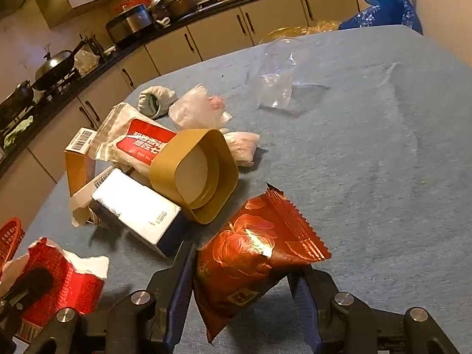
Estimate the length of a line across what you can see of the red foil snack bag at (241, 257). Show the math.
Actual size ~ 3.2 cm
Edges: (221, 229), (266, 292)
Size in pixels = sqrt((266 - 221)**2 + (292 - 229)**2) = 77 px
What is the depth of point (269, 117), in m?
0.29
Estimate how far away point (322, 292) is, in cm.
8.0
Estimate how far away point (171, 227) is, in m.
0.18
